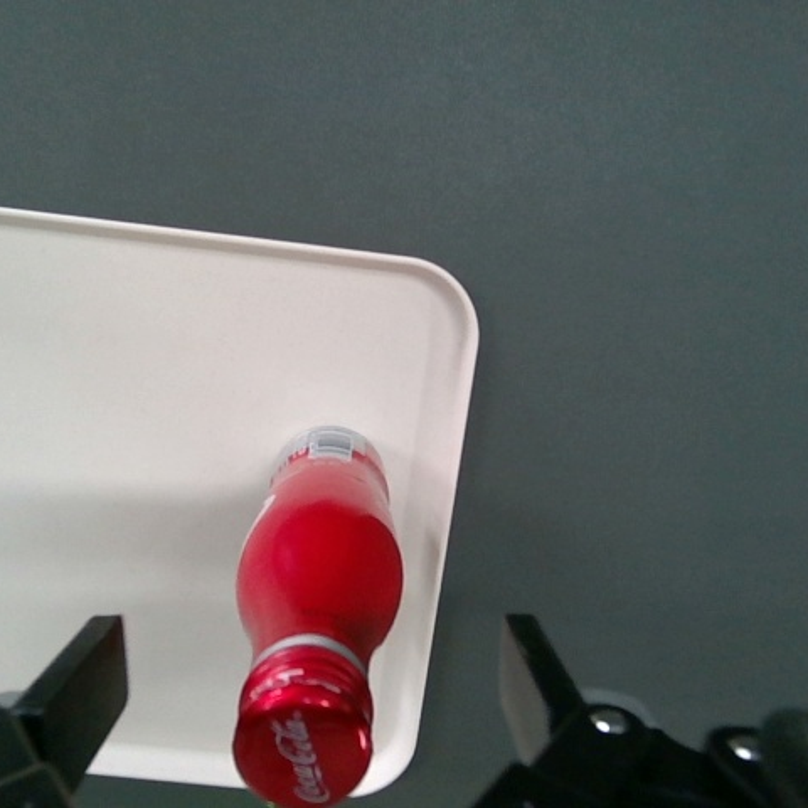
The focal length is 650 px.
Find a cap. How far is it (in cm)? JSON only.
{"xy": [300, 748], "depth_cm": 13.8}
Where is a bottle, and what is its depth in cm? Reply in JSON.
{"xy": [318, 584], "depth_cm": 17.1}
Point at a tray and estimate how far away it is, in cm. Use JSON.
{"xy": [54, 404], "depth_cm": 29.0}
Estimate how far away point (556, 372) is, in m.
0.295
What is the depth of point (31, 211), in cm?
27.7
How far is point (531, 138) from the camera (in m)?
0.279
